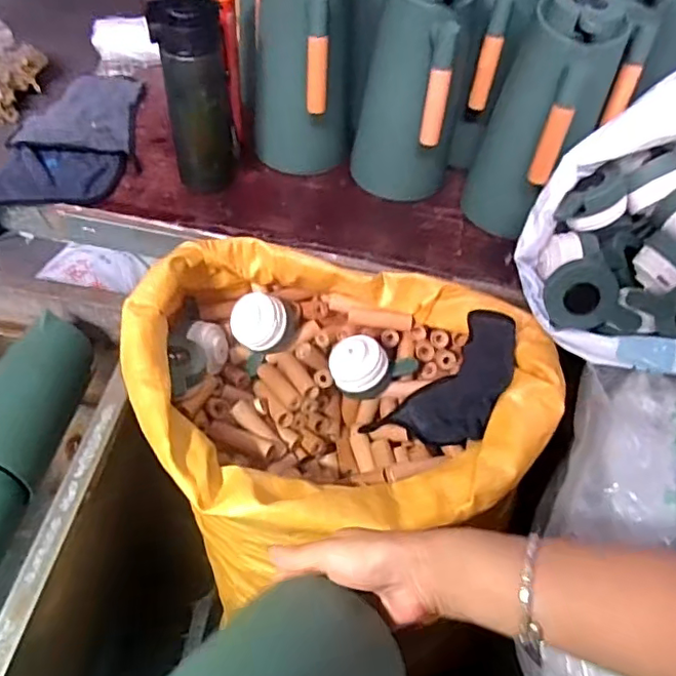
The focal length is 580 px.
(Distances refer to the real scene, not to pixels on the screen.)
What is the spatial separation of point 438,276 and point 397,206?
0.138 m

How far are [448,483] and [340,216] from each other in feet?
1.290

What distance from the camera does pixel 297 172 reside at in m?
0.832

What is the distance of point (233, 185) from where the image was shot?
31.70 inches

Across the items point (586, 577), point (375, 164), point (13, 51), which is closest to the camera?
point (586, 577)

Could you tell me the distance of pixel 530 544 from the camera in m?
0.366

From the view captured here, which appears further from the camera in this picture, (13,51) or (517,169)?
(13,51)

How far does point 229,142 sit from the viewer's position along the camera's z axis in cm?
77.4

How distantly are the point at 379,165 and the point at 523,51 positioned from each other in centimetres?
21.1

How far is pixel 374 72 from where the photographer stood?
2.431 ft

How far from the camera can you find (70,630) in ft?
2.727

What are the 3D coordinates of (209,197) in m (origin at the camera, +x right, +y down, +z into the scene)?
(-0.170, -0.183, 0.784)

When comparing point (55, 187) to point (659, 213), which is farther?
point (55, 187)

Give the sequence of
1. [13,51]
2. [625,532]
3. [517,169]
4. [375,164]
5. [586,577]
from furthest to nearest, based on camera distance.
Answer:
[13,51] → [375,164] → [517,169] → [625,532] → [586,577]

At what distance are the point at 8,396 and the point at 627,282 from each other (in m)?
0.760

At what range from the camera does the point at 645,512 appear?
48.4cm

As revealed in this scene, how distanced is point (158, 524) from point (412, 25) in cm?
83.7

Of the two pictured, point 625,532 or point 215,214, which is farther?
point 215,214

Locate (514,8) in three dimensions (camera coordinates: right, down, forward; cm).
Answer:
(20.2, -37.4, 70.6)

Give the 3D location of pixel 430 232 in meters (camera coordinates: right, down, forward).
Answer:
(0.120, -0.135, 0.770)

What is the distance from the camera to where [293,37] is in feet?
2.320

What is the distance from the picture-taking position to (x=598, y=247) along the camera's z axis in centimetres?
67.2

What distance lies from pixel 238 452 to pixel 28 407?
289 millimetres
